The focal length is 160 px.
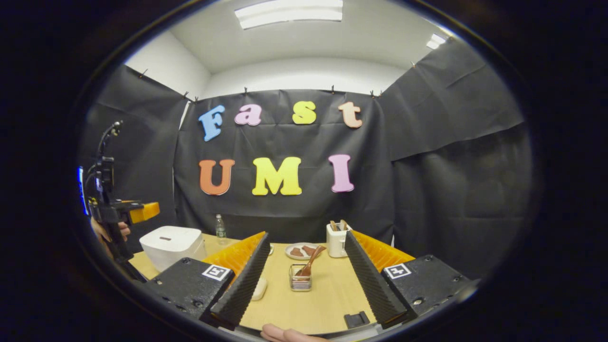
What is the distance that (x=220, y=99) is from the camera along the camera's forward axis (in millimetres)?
1091

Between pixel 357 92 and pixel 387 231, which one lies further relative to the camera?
pixel 357 92

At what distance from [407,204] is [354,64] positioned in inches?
86.53

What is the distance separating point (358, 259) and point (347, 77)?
2.150 meters

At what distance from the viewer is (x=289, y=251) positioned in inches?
28.03

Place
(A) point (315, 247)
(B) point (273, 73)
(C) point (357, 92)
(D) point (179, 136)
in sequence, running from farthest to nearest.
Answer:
(B) point (273, 73) > (C) point (357, 92) > (D) point (179, 136) > (A) point (315, 247)

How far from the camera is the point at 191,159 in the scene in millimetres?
987

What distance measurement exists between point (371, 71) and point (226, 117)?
2.086 m

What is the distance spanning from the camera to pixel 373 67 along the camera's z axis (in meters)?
1.586

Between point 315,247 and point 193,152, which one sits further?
point 193,152

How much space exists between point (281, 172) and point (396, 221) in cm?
96.9

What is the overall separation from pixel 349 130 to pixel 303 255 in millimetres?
1036

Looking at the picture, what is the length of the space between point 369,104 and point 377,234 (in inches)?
48.99

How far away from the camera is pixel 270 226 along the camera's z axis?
97.6cm

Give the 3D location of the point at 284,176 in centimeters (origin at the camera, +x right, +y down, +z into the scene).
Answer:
(-14.0, 2.2, 106.3)

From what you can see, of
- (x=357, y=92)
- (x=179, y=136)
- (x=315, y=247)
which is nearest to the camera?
(x=315, y=247)

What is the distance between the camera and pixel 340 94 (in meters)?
1.190

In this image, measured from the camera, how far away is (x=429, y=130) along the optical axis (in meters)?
0.654

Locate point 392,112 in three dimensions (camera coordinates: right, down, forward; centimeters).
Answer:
(72.4, -57.3, 100.1)

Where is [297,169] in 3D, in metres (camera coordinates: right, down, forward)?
(-0.050, -0.039, 1.078)

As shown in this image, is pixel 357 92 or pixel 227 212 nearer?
pixel 227 212

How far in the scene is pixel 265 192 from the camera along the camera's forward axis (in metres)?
1.033

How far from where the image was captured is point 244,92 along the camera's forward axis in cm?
112.2
